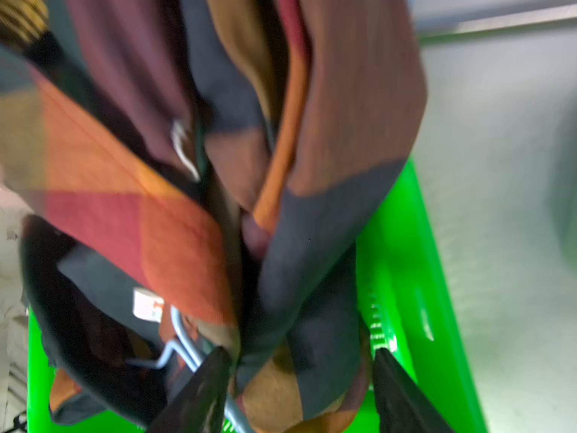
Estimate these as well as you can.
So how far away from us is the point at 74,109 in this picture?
It's about 8.0 centimetres away.
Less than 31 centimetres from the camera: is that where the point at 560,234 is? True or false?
true
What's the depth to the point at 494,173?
Depth: 15.4 centimetres.
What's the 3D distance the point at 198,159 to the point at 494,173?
Around 17.4 centimetres, point to point.
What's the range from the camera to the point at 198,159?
Around 8.1 centimetres.
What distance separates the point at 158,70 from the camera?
Roughly 7.1 centimetres from the viewpoint.
